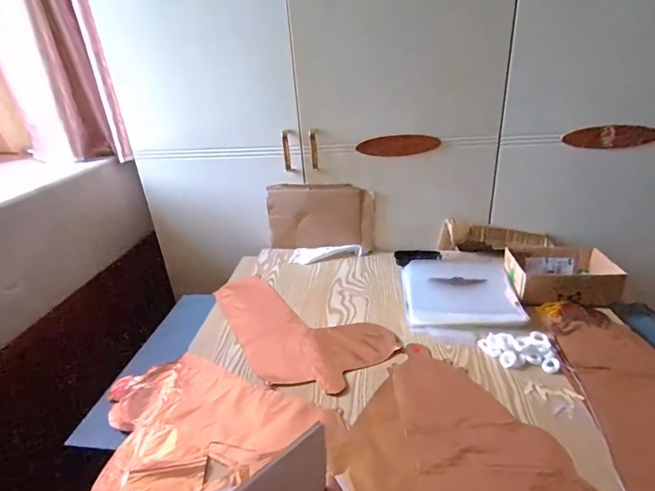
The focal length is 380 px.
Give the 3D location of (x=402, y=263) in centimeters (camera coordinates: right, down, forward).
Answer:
(18.9, 4.5, 97.2)

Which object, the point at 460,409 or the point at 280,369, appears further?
the point at 280,369

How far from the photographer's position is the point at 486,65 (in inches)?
34.35

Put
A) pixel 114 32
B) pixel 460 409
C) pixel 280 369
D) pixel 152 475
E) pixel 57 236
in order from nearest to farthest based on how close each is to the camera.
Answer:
pixel 152 475
pixel 460 409
pixel 280 369
pixel 114 32
pixel 57 236

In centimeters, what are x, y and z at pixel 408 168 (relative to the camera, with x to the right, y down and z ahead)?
(21.4, -20.2, 101.2)

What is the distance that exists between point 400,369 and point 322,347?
0.146 meters

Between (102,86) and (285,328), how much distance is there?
36.62 inches

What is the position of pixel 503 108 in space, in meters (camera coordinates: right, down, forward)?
(0.413, -0.322, 0.906)

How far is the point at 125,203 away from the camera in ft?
4.133

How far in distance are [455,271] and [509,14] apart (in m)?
0.557

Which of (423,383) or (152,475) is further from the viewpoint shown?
(423,383)

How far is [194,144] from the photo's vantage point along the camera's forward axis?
111.0cm

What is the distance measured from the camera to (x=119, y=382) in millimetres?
694

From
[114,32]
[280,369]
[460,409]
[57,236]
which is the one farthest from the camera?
[57,236]

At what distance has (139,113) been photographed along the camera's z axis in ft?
3.410

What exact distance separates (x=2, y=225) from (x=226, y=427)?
2.724 feet

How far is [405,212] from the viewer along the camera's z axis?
1.049 meters

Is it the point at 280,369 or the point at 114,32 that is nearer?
the point at 280,369

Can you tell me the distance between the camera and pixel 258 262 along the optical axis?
1.039 meters

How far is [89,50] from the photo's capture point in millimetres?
1085

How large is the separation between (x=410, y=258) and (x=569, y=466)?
1.826ft

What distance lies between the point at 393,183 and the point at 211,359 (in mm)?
625

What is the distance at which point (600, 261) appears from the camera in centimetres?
85.1
